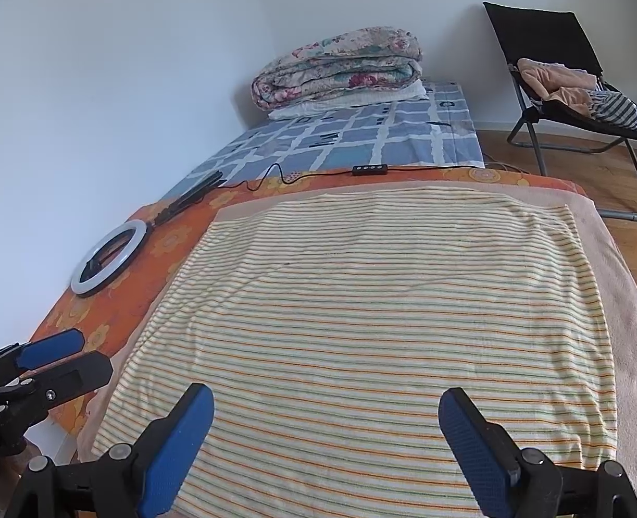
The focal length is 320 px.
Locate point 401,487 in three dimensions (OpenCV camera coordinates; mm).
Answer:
(62, 167, 187)

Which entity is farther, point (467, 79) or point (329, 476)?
point (467, 79)

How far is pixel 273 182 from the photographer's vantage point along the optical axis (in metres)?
0.701

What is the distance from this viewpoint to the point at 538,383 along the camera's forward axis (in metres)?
0.214

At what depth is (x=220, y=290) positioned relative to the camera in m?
0.417

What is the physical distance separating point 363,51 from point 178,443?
1.330 meters

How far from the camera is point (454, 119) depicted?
866mm

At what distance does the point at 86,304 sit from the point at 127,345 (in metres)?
0.305

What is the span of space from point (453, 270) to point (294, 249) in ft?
0.710

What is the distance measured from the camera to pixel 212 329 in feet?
1.206

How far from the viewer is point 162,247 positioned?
62.9cm

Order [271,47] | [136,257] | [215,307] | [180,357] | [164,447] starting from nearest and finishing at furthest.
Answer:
[164,447], [180,357], [215,307], [136,257], [271,47]

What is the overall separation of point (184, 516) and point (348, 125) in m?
1.110

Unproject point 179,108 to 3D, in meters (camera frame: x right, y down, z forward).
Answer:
(-0.536, -0.601, 1.071)

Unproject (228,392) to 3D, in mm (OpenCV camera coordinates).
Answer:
(-91, 132, 292)

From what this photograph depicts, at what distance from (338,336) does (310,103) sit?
123.7cm

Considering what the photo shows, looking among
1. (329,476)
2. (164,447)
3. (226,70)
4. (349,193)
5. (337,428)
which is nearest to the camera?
(164,447)

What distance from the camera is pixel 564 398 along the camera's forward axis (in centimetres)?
19.2

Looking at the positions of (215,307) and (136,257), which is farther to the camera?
(136,257)

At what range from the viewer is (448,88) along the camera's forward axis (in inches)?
50.30

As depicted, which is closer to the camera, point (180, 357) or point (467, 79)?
point (180, 357)

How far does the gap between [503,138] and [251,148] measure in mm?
1296

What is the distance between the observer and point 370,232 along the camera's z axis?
1.398ft
